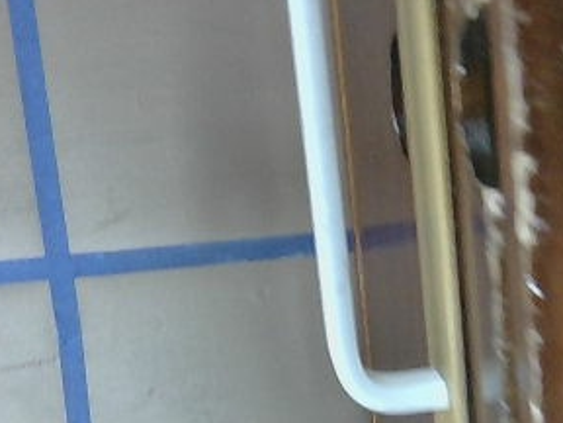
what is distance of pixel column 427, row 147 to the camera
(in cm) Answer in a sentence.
Pixel column 427, row 147 is at a depth of 21.3 centimetres.

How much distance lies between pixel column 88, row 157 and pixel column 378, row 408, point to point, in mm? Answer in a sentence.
Pixel column 88, row 157 and pixel column 378, row 408 are 192 millimetres apart.

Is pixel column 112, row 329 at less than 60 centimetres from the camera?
yes

